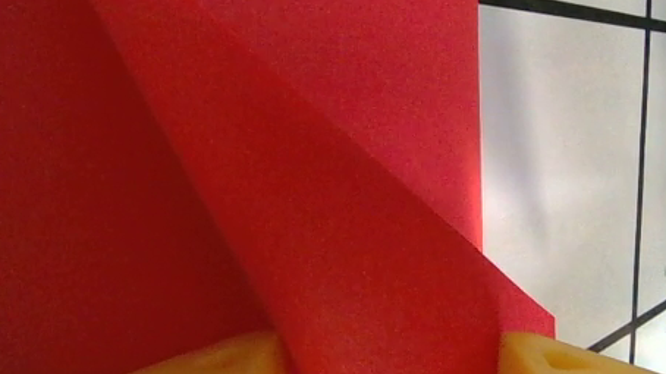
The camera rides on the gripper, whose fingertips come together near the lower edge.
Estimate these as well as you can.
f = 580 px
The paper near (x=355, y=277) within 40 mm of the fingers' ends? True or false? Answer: true
